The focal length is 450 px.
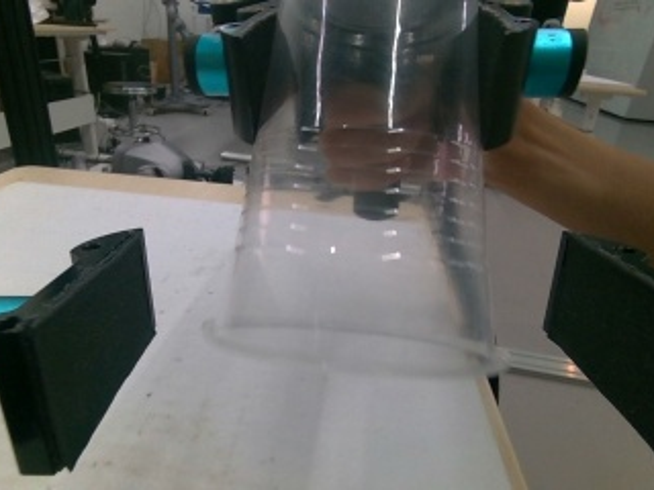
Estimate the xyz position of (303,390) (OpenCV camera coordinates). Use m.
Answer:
(-0.015, 0.090, 0.273)

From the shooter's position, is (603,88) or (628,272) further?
(603,88)

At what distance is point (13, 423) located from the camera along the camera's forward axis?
0.198 feet

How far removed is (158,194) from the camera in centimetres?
56.6

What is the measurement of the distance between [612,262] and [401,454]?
0.626 ft

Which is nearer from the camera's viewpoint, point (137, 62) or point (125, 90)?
point (125, 90)

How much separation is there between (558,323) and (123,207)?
1.612 ft

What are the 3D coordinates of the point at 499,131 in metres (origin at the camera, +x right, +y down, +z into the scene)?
(0.039, -0.025, 0.101)

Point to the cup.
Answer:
(366, 235)

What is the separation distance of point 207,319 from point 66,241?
0.189m

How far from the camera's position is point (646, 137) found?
377.8cm

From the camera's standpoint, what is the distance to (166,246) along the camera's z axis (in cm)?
42.3

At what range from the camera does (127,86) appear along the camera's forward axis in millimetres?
2737

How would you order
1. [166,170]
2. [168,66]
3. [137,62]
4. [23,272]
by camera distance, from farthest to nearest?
[168,66], [137,62], [166,170], [23,272]

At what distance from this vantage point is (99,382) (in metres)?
0.074

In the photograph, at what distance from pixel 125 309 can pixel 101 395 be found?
0.053 feet

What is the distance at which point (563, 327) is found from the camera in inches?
3.76

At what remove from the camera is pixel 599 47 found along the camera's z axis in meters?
4.389
